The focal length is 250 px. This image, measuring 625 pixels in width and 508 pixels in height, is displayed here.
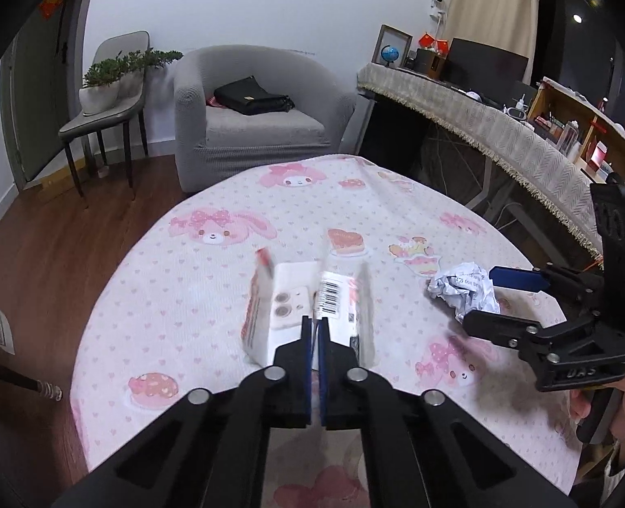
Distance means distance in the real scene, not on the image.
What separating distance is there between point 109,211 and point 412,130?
1.73 meters

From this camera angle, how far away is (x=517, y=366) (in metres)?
0.14

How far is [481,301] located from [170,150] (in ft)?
5.30

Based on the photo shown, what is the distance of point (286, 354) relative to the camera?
91 millimetres

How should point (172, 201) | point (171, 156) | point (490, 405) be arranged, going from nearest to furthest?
point (490, 405) < point (172, 201) < point (171, 156)

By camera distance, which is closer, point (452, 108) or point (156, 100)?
point (452, 108)

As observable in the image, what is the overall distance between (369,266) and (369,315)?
47mm

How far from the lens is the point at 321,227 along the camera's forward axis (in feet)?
0.68

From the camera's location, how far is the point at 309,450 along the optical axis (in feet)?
0.31

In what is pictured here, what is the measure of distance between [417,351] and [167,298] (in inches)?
6.37

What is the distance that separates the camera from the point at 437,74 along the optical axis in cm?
115.9

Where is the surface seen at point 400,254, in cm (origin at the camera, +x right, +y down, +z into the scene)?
(7.5, 0.0, 20.6)

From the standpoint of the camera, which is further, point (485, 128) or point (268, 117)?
point (268, 117)

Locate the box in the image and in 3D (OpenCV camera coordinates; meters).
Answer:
(301,306), at (-0.007, 0.031, 0.147)

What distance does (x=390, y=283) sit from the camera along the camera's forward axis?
18.0 cm

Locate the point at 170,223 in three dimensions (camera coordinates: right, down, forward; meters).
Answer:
(-0.113, -0.025, 0.175)

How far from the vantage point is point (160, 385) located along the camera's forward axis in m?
0.10

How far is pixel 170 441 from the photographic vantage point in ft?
0.15
